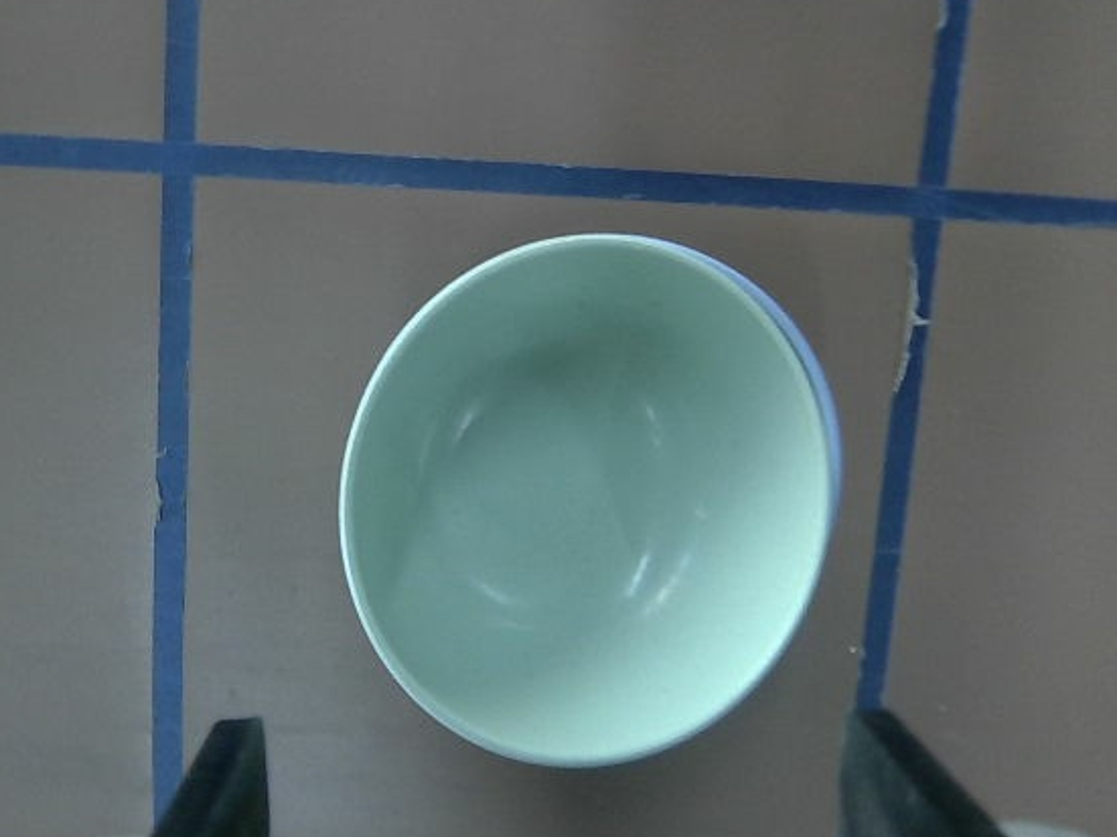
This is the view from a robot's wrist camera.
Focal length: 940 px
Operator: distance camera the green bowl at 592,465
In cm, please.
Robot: 30.7 cm
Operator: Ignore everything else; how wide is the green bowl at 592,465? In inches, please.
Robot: 5.3 in
